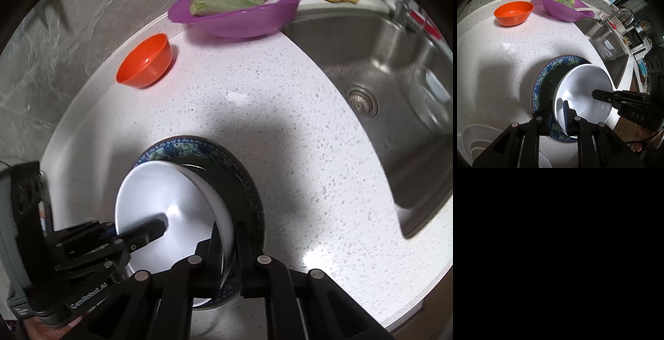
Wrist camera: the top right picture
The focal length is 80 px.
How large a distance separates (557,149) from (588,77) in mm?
171

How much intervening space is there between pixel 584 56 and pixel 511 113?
234mm

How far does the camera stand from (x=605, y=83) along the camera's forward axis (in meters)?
0.14

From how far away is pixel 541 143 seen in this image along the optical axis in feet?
0.42

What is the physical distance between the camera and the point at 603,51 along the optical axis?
0.70m

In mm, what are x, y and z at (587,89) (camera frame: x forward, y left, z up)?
(148, -56, -9)

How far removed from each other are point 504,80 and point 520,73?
35 mm

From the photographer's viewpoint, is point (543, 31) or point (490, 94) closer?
point (490, 94)

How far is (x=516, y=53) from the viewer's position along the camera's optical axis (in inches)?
5.64

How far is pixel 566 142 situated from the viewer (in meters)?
0.10

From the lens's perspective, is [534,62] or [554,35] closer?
[534,62]

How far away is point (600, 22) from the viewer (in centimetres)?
48.4

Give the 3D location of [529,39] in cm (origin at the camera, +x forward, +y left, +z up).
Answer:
(16.1, 7.0, 10.9)

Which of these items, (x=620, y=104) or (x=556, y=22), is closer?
(x=620, y=104)

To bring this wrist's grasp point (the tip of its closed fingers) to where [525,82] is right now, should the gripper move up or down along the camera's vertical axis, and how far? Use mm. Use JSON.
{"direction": "up", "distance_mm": 38}

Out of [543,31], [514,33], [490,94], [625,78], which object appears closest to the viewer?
[490,94]

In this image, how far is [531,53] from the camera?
0.16 m

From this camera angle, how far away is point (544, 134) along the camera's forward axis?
6.3 cm

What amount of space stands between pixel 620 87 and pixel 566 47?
0.33 metres

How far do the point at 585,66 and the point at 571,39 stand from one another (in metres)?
0.14

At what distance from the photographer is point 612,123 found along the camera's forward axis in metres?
0.22

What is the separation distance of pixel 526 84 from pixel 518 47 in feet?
0.28

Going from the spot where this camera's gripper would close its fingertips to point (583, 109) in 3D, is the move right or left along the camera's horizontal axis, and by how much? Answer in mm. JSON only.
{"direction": "right", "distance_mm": 50}

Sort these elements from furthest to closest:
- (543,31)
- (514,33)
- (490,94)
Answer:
1. (543,31)
2. (514,33)
3. (490,94)

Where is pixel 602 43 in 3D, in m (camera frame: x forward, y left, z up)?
(0.720, -0.493, 0.458)

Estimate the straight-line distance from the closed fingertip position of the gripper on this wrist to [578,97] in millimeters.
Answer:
44

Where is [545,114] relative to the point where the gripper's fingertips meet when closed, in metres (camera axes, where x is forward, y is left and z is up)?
(-0.043, 0.016, 0.000)
